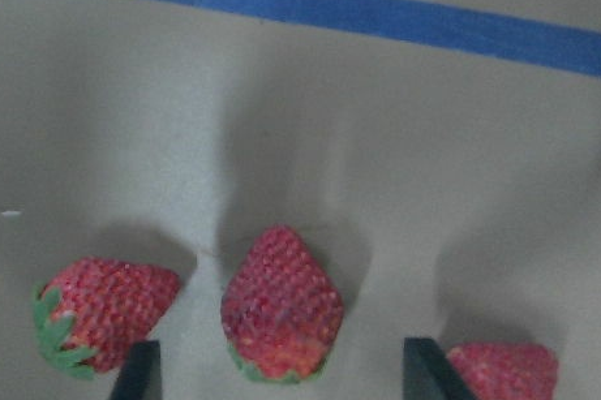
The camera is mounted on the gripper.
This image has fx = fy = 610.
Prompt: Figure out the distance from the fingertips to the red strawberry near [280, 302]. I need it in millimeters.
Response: 25

